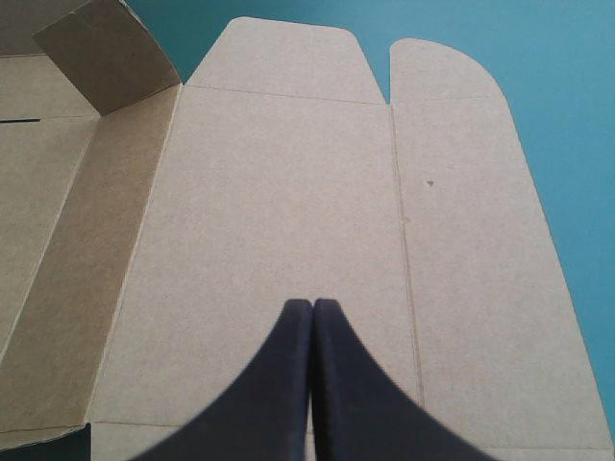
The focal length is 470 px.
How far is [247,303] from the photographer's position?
0.934ft

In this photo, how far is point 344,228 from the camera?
0.315 meters

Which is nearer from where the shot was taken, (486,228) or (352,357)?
(352,357)

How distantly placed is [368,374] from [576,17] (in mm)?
500

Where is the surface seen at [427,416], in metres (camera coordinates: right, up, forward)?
(0.018, -0.032, 0.073)

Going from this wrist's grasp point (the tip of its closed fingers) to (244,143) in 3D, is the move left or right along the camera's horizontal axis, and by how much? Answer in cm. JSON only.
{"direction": "left", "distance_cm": 4.8}

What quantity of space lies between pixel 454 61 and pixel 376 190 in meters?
0.173

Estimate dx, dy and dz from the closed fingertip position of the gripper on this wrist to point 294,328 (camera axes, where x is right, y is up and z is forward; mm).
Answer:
(-4, 7, -22)

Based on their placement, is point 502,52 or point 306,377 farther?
point 502,52

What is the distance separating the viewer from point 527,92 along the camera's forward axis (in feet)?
1.330

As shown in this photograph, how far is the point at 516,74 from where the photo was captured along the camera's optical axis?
16.53 inches

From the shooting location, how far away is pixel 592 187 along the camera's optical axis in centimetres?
34.3

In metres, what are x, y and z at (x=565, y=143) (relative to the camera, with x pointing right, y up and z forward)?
(0.200, 0.050, 0.369)

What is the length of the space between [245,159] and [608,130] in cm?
28.5

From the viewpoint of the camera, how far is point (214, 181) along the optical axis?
1.110 ft

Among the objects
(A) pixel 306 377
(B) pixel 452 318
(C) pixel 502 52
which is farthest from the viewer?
(C) pixel 502 52

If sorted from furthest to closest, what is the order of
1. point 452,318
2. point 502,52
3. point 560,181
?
point 502,52 > point 560,181 > point 452,318

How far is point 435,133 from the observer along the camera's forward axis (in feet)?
1.208

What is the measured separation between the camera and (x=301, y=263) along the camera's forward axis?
30.2 centimetres

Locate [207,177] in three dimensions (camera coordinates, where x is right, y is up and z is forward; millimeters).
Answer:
(-71, 22, 340)

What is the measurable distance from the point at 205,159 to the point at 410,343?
7.53 inches

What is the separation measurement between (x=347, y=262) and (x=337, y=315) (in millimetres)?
199

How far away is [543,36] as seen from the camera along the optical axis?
0.451 m

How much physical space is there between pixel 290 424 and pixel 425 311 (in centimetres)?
22.8

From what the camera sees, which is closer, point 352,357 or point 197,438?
point 197,438

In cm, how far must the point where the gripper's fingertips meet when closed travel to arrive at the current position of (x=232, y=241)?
19.5

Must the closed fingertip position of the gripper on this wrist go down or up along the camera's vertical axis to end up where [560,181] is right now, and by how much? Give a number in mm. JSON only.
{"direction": "up", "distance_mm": 52}
